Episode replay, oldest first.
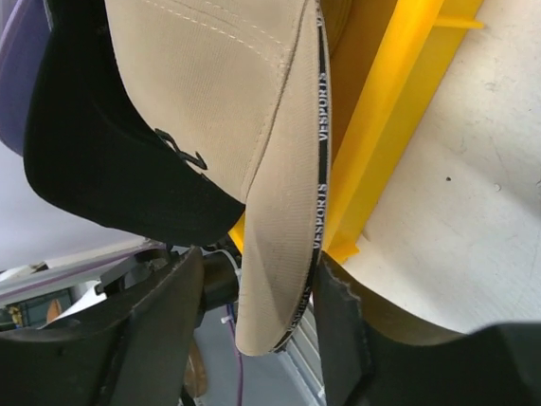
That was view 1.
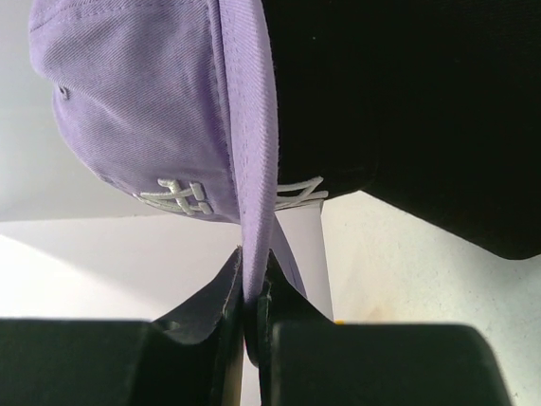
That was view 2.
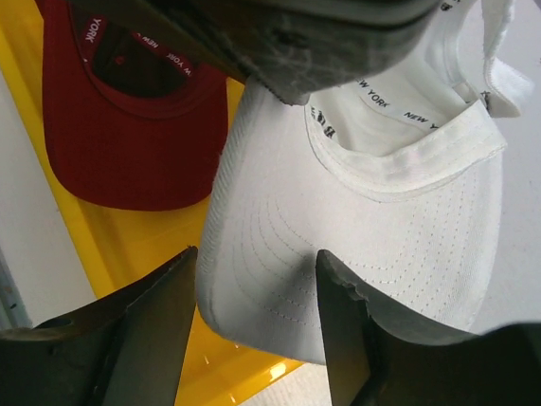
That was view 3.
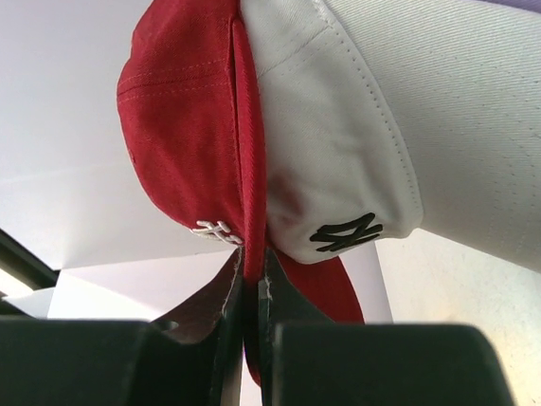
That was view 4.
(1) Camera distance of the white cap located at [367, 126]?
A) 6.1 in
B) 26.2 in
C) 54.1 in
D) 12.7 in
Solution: A)
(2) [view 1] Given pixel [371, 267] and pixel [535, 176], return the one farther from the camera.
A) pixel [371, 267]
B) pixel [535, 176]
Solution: A)
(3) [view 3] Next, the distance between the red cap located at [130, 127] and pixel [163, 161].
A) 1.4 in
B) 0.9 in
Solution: A)
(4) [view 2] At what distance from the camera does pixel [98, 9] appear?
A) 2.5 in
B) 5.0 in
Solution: B)
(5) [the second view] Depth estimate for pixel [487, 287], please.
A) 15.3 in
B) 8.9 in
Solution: B)
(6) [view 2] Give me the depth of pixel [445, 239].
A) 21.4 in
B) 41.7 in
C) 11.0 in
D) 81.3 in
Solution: C)
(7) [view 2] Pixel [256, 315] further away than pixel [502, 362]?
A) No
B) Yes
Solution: A)
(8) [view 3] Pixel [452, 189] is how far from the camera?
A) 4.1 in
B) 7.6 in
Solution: B)
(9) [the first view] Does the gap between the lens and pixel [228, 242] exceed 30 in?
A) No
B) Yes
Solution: A)
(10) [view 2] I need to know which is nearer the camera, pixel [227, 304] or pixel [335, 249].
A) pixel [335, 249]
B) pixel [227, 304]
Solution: B)
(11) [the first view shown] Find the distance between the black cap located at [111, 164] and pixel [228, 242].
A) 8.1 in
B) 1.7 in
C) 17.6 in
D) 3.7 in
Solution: A)
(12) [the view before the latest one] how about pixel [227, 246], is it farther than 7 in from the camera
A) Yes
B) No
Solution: B)
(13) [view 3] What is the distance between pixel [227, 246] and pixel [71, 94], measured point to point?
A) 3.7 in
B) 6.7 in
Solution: B)
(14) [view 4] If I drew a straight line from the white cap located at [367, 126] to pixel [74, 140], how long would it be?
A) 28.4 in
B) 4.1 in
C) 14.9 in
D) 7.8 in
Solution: A)
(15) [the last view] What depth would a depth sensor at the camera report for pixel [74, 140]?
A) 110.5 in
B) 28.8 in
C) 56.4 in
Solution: B)
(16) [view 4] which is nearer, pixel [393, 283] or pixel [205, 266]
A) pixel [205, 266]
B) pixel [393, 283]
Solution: B)
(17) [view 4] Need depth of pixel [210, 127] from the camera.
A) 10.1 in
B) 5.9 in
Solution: B)
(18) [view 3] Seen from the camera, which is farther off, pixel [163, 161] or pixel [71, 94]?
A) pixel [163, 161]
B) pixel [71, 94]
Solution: A)
